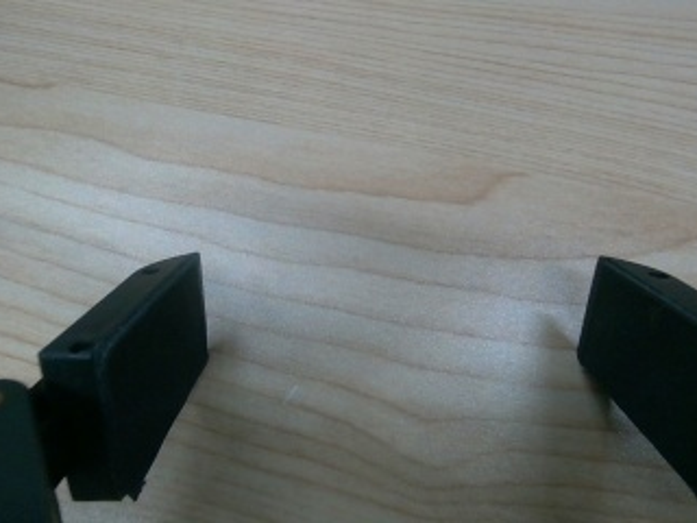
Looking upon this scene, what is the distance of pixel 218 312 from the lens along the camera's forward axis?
10.5 cm

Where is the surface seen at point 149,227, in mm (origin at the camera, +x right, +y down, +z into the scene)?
(-49, -8, 116)

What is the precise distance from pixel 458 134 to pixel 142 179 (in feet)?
0.28

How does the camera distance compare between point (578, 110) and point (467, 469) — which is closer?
point (467, 469)

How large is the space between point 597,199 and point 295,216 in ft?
0.25

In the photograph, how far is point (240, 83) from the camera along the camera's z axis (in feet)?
0.45

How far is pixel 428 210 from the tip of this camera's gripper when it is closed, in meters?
0.02

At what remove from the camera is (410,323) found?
0.10 m

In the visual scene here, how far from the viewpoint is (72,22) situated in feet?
0.50

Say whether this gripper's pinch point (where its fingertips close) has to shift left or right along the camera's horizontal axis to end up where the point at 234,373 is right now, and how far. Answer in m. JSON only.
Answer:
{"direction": "left", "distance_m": 0.032}

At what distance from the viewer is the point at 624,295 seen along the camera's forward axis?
78 millimetres

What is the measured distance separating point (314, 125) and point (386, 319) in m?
0.06

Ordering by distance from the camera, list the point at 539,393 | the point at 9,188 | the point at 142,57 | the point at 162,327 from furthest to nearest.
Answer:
the point at 142,57 → the point at 9,188 → the point at 539,393 → the point at 162,327

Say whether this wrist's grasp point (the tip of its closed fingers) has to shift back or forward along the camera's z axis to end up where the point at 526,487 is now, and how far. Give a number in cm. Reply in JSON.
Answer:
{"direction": "back", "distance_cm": 2.3}

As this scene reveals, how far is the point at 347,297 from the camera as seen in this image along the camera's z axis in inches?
4.22

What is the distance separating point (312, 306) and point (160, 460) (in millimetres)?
43

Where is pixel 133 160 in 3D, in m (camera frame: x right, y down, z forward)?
(-0.057, -0.027, 0.125)

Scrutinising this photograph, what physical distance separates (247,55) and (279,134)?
0.03 m

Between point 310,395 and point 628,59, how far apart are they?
0.444ft

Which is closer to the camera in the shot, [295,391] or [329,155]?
[295,391]

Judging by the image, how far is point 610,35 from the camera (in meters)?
0.15

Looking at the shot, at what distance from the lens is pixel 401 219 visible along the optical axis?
0.383 feet

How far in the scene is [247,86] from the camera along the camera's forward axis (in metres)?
0.14

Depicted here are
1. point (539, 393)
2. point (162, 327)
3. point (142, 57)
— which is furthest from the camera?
point (142, 57)

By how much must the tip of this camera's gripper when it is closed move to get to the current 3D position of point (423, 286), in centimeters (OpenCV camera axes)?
(0.9, -0.1, -0.4)

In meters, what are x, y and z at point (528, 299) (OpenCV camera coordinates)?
(0.040, 0.009, 0.107)

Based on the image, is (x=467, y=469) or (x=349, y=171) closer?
(x=467, y=469)
